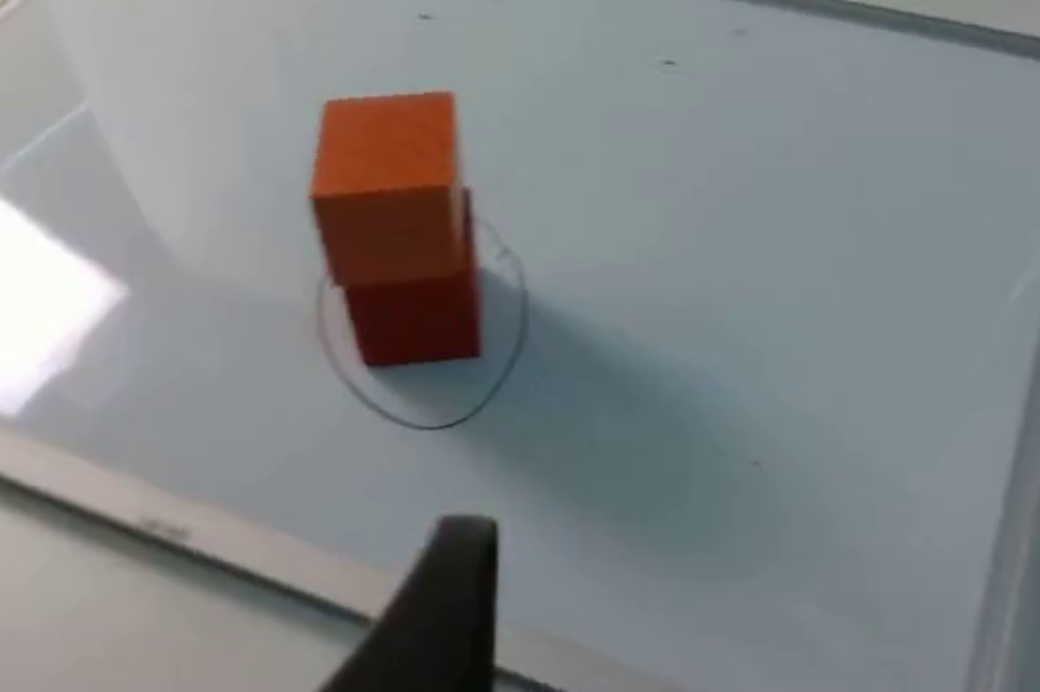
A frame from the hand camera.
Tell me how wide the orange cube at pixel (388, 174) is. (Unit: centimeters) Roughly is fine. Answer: Best guess: 5 cm.
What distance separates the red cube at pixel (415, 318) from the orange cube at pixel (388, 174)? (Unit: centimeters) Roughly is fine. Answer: I get 7 cm.
